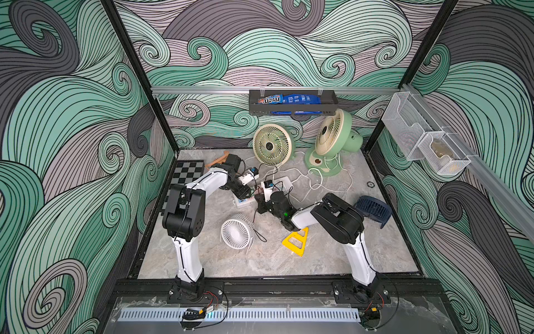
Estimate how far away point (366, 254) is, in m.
0.604
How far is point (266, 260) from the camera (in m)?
0.824
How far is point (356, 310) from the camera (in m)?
0.715
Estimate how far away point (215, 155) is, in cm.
121.0
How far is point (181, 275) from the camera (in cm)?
62.4
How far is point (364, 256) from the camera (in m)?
0.596
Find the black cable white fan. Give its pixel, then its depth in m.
(237, 232), 0.797 m
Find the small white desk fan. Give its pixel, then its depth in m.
(236, 231), 0.799 m
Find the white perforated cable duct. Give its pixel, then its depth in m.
(153, 314), 0.709 m
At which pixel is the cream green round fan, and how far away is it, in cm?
(274, 144), 105.2 cm
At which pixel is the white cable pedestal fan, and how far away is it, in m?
(324, 160), 1.104 m
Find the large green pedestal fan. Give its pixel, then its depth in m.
(335, 137), 0.876 m
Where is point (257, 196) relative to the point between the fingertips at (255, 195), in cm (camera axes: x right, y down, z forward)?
1.0, -0.1, -2.5
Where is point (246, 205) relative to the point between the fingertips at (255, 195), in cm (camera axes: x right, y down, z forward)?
-4.1, 4.5, -0.5
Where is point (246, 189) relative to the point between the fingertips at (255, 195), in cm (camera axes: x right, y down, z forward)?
-3.5, -4.6, -11.4
